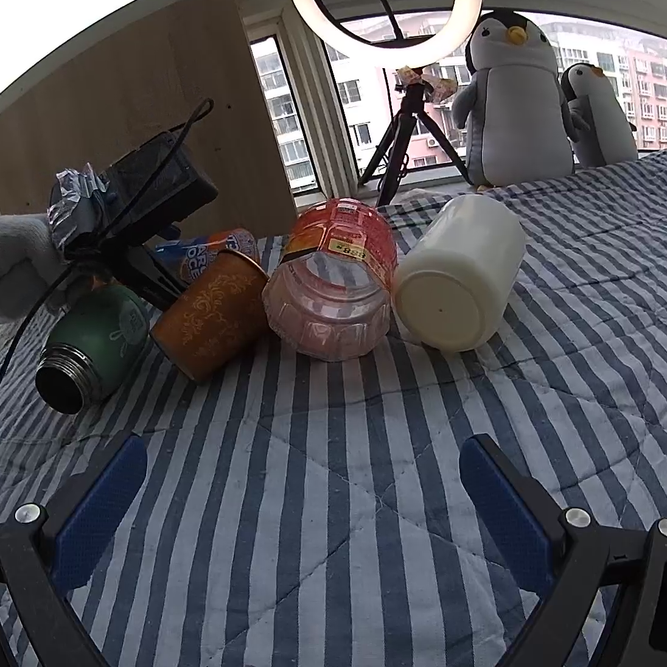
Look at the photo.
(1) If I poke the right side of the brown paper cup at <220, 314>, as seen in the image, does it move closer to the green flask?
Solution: yes
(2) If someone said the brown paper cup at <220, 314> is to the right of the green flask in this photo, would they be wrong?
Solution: no
